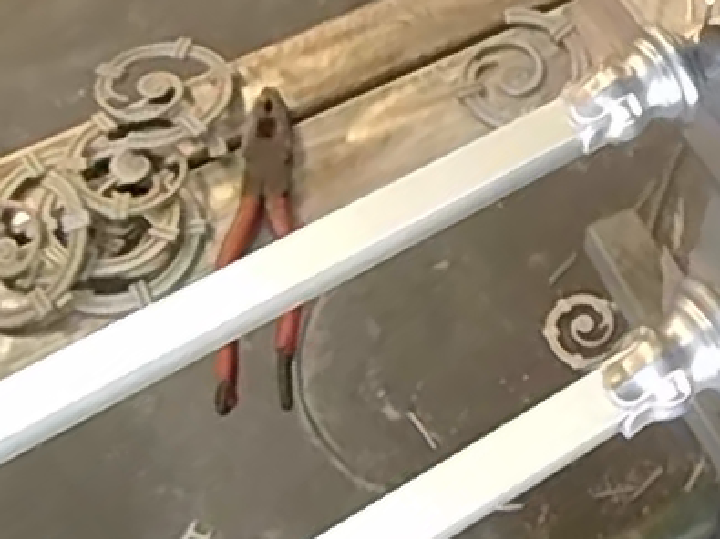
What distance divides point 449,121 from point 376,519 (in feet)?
0.881

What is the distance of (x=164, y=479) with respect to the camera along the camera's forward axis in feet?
4.007

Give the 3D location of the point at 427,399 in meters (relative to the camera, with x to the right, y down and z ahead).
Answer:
(0.078, 0.142, 1.217)

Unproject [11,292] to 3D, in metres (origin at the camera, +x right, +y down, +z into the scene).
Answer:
(-0.183, 0.010, 0.647)

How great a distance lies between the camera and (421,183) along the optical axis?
54.4 centimetres

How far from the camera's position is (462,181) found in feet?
1.777

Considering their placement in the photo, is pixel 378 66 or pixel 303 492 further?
pixel 303 492

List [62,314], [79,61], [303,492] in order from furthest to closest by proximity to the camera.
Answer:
[79,61] → [303,492] → [62,314]

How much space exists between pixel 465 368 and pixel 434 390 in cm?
4.1

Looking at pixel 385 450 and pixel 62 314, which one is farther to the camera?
pixel 385 450

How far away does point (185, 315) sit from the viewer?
1.749ft

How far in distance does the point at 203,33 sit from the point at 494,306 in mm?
528

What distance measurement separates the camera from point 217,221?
0.645m

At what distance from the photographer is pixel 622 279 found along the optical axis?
911 millimetres

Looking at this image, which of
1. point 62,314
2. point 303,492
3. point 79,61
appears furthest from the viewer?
point 79,61

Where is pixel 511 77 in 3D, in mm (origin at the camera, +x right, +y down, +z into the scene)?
(93, -119, 659)

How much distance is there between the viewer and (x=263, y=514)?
119.6 centimetres

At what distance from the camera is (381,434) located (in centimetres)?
121.5

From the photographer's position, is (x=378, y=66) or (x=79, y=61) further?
(x=79, y=61)

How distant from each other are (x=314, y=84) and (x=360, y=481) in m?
0.621

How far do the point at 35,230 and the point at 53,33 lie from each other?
886 millimetres

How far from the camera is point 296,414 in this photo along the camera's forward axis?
4.014 ft

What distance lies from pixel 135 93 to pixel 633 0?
30.9 cm
